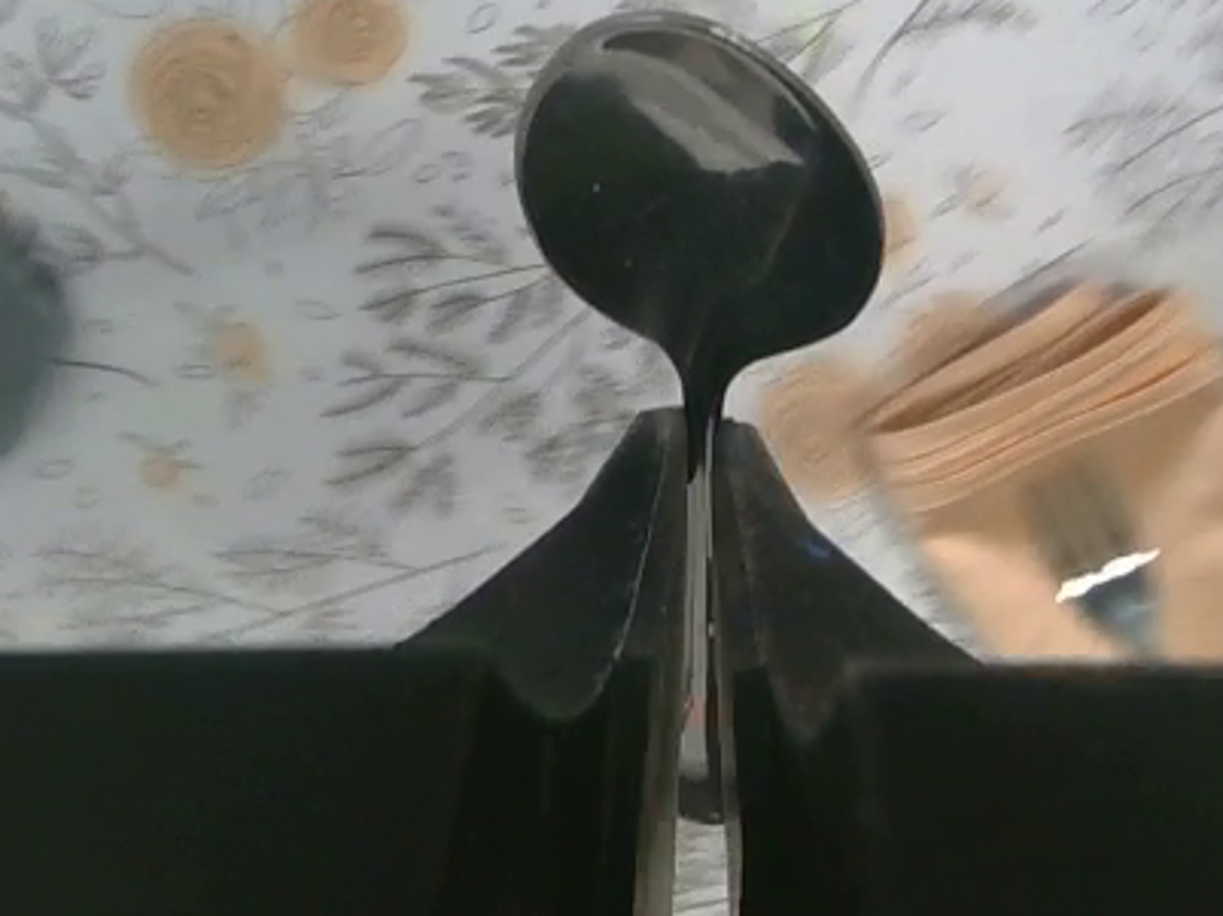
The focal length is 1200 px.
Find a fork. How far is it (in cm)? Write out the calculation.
Location: (1081, 531)
Endpoints: (1057, 592), (1133, 542)
Apparent size = sqrt((1133 - 1057)^2 + (592 - 542)^2) = 91 px
Actual size ≈ 2.4 cm
Depth = focal length * actual size / apparent size = 1200 * 2.4 / 91 = 31.6 cm
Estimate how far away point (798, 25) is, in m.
0.30
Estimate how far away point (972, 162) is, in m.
0.31
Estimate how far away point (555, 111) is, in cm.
13.1
